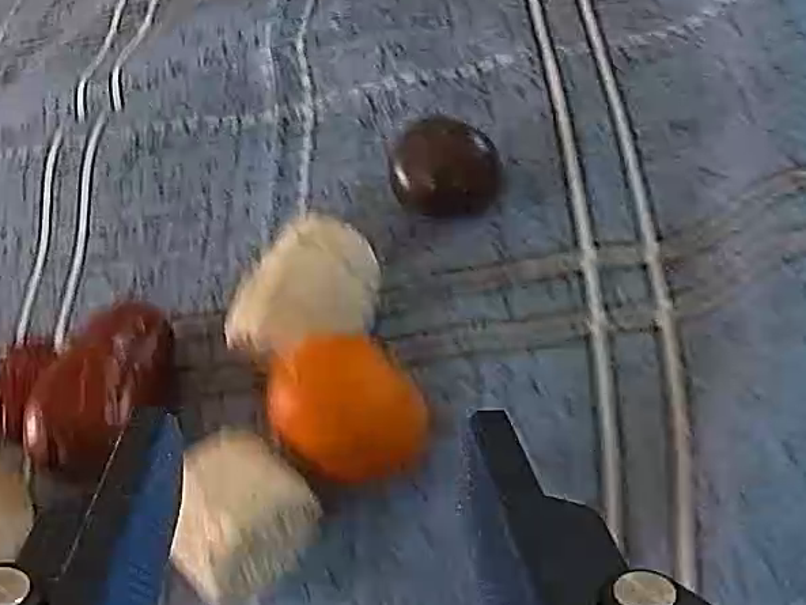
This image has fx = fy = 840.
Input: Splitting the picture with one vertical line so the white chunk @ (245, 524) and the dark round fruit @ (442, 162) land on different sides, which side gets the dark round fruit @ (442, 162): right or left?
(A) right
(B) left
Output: (A) right
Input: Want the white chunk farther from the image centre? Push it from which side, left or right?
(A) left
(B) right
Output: (B) right
